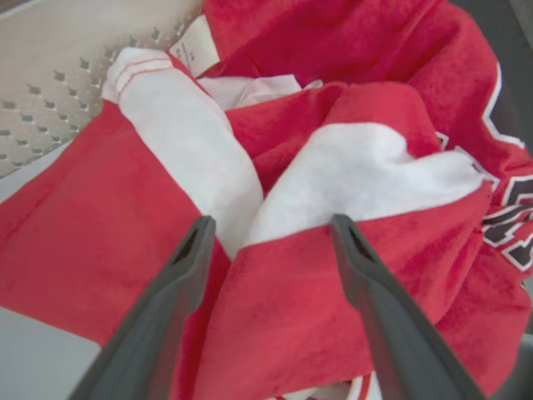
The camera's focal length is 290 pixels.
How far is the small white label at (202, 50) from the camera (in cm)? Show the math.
Actual span ≈ 2.4 cm
Edges: (185, 31), (216, 64)
Apparent span = √((216 − 185)² + (64 − 31)²) = 45 px
Depth = focal length × actual span ÷ apparent span = 290 × 2.4 ÷ 45 = 15.5 cm
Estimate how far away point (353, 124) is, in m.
0.100
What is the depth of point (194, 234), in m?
0.096
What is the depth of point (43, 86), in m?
0.127
